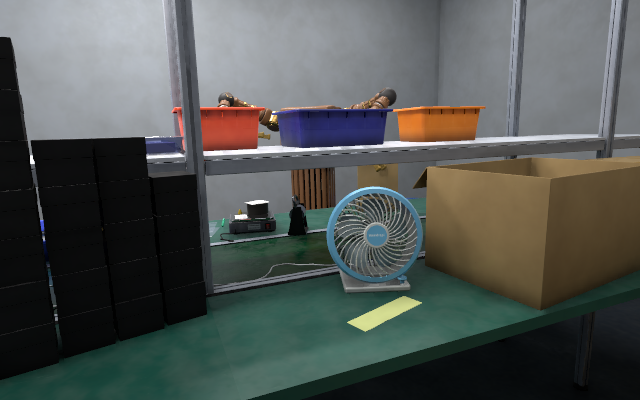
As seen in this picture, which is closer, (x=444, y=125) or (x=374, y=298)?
(x=374, y=298)

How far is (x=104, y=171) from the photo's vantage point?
73.8 cm

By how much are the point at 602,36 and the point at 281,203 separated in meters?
2.856

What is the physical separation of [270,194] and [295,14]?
5.532 ft

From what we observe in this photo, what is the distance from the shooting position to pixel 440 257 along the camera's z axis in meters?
1.128

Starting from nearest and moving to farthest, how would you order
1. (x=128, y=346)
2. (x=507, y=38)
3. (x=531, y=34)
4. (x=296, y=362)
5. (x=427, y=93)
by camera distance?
(x=296, y=362)
(x=128, y=346)
(x=531, y=34)
(x=507, y=38)
(x=427, y=93)

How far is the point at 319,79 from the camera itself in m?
3.798

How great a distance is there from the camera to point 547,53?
3130 millimetres

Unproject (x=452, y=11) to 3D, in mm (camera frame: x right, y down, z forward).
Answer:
(1368, -1947, 4044)

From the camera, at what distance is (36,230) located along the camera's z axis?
26.70 inches

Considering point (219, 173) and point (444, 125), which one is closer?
point (219, 173)

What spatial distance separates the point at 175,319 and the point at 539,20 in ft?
11.665

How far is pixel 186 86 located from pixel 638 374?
2.294 meters

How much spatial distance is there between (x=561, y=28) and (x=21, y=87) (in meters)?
4.103

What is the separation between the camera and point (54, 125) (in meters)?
3.026

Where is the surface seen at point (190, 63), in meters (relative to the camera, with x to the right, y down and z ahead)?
(-0.302, -0.318, 0.913)

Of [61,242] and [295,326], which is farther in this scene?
[295,326]

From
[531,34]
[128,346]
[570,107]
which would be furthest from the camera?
[531,34]

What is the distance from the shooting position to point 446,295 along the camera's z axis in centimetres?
97.3

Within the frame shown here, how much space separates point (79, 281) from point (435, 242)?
2.904ft

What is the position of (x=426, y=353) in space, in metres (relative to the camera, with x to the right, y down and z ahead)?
(0.203, 0.292, 0.745)

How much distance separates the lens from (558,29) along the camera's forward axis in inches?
119.26

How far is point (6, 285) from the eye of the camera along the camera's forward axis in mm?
666
